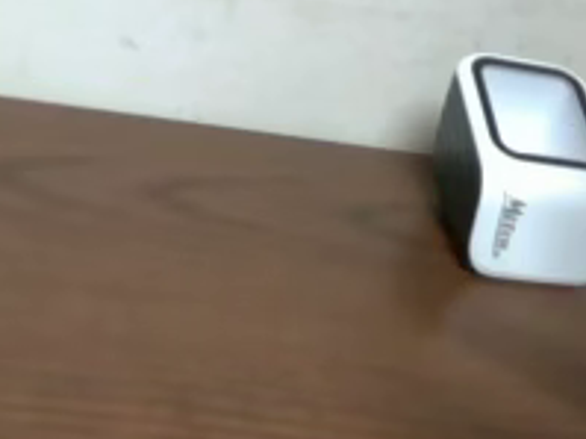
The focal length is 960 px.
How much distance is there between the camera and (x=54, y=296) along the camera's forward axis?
1.364ft

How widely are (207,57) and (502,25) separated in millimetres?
183

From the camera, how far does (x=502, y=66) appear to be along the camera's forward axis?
21.56 inches

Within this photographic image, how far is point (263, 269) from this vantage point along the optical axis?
471 mm

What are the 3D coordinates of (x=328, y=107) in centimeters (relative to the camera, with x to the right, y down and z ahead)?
(2.3, -6.9, 61.3)

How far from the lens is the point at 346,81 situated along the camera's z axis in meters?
0.608

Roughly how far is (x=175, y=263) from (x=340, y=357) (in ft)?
0.311

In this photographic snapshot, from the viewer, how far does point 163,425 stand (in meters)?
0.359

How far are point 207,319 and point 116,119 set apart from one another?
0.200 meters

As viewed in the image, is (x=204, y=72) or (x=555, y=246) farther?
(x=204, y=72)

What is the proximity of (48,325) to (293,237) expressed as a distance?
0.500 feet

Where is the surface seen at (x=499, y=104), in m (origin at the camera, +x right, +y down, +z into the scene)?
(0.112, -0.061, 0.523)

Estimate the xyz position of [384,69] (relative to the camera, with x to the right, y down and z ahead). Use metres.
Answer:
(0.058, -0.092, 0.607)

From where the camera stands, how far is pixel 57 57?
0.576m

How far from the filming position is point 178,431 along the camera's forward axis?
1.171 feet

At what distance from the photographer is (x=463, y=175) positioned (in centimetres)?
52.0

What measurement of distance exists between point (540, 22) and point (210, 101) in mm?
211

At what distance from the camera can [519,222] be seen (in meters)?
0.490

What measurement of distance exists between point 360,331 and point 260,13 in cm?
22.7
